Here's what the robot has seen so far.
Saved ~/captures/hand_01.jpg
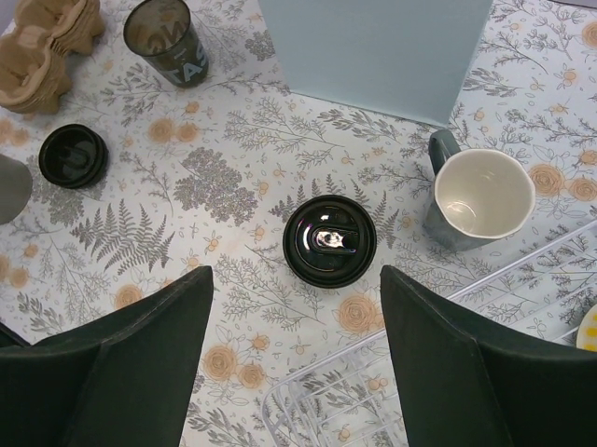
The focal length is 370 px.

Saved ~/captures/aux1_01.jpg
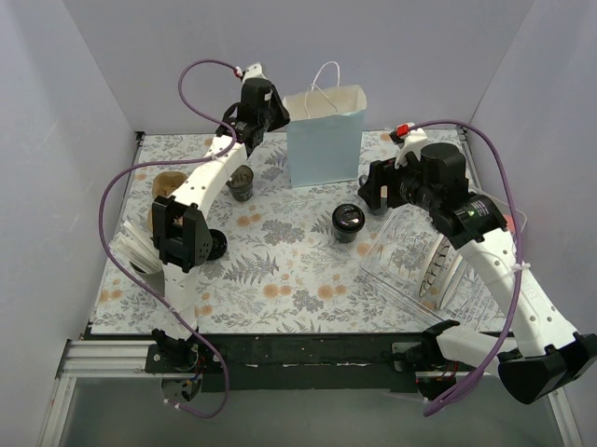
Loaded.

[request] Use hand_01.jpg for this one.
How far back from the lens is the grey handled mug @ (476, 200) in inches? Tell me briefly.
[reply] 14.3 in from the camera.
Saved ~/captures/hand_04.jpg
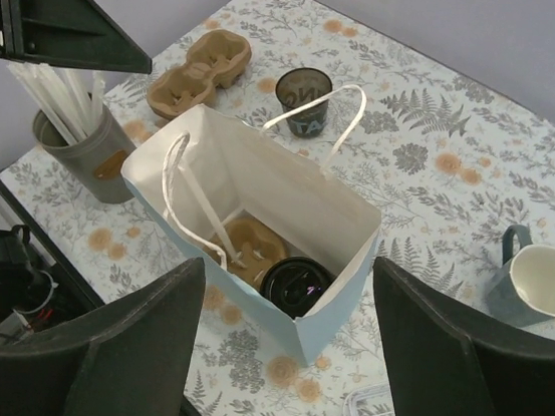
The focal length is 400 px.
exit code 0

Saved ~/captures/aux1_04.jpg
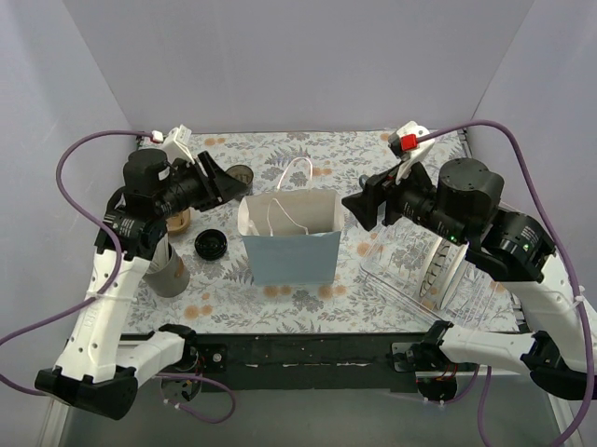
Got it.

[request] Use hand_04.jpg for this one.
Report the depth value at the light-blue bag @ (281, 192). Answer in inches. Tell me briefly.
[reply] Somewhere near 17.2 in.
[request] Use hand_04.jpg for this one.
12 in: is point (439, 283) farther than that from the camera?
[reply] yes
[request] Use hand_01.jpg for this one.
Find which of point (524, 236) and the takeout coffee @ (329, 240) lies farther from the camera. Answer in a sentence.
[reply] Point (524, 236) is deeper.
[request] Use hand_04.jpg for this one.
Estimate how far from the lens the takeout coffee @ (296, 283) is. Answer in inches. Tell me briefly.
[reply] Looks like 17.6 in.
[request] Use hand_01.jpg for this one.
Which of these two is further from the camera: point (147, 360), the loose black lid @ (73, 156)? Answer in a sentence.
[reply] That would be the loose black lid @ (73, 156).
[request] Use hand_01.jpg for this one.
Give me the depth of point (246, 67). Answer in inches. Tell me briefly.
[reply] Around 20.5 in.
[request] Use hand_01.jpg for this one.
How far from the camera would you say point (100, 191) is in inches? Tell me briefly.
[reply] Depth: 20.3 in.
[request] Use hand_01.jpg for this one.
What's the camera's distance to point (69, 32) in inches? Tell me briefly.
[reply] Maybe 20.3 in.
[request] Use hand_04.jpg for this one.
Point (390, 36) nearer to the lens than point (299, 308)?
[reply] no
